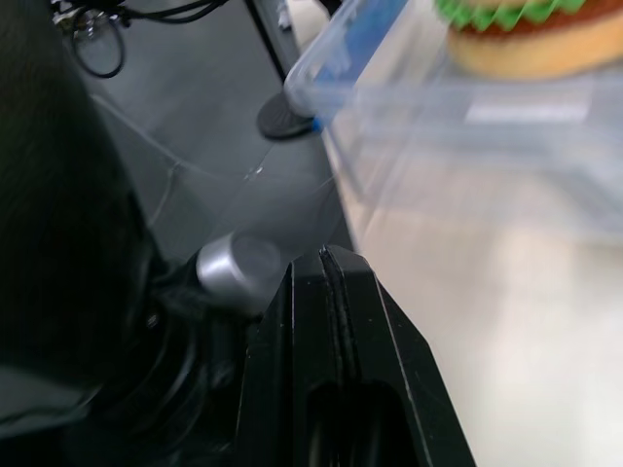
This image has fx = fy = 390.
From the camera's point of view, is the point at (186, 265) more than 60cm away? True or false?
false
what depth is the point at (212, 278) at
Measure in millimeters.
I'd estimate 413mm.
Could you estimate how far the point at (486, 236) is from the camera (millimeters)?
About 203mm.
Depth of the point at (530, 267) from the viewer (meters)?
Maybe 0.185m.
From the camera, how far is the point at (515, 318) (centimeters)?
17.3cm or so.
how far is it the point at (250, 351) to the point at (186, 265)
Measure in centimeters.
roughly 40.1cm
